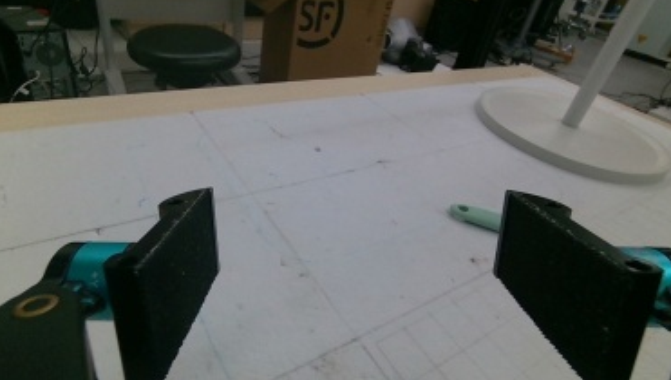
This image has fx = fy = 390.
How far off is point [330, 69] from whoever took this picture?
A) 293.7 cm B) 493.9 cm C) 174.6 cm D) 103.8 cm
C
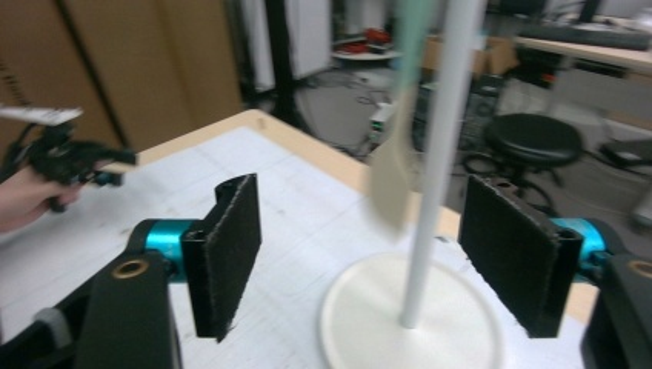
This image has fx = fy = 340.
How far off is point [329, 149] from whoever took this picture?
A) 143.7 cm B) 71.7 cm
B
